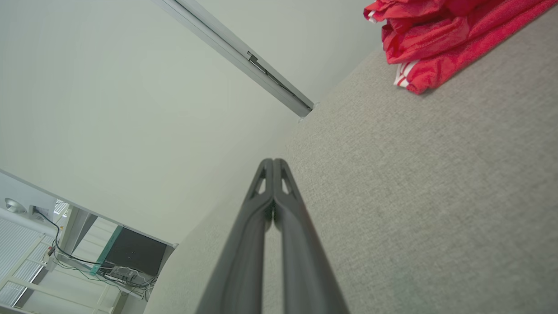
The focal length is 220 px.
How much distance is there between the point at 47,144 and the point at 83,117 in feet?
0.775

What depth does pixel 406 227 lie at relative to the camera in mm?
162

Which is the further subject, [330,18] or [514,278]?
[330,18]

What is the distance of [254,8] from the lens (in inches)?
21.82

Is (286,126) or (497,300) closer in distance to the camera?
(497,300)

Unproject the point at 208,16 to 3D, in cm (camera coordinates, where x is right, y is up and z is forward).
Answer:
(-18.6, 36.7, 56.5)

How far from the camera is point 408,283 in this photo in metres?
0.144

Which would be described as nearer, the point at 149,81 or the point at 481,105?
the point at 481,105

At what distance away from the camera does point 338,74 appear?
663 millimetres

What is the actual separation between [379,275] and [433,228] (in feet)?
0.165

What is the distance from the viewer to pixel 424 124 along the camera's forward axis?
196mm

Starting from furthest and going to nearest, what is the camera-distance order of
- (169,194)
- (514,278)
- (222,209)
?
(169,194) > (222,209) > (514,278)

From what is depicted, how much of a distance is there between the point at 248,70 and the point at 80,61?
0.500 meters

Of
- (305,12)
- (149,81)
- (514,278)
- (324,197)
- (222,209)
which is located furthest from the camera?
(149,81)

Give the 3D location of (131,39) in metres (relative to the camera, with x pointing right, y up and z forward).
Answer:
(-0.408, 0.327, 0.590)

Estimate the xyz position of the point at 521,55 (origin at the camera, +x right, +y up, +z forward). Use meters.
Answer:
(0.185, 0.077, 0.159)

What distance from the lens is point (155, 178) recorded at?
90.5cm

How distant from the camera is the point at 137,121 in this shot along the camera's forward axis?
0.744m

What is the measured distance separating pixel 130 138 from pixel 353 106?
0.799 metres

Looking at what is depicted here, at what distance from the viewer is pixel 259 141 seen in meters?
0.801

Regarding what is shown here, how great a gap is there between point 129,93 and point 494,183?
847 mm

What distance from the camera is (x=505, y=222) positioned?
122 millimetres

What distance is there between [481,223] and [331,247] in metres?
0.111
